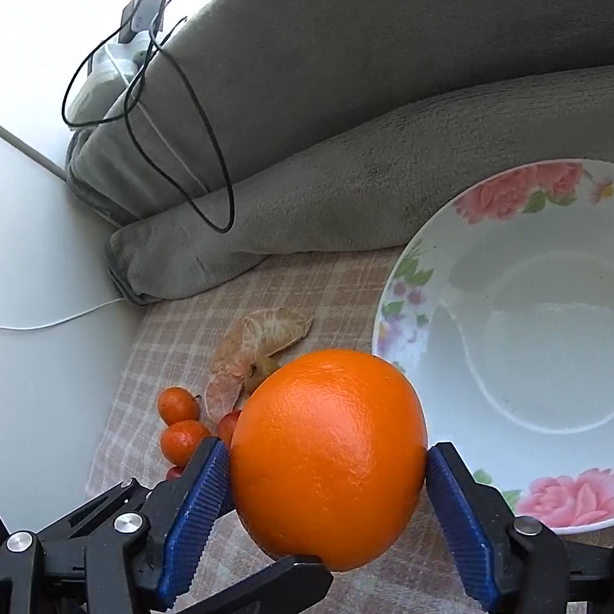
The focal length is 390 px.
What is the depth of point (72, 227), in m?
0.418
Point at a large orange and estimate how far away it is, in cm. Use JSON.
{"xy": [329, 440], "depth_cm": 10.1}
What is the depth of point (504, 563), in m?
0.065
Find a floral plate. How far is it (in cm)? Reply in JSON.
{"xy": [562, 320], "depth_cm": 16.2}
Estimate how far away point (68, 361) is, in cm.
42.9
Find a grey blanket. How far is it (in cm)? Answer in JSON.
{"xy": [319, 42], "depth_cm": 17.4}
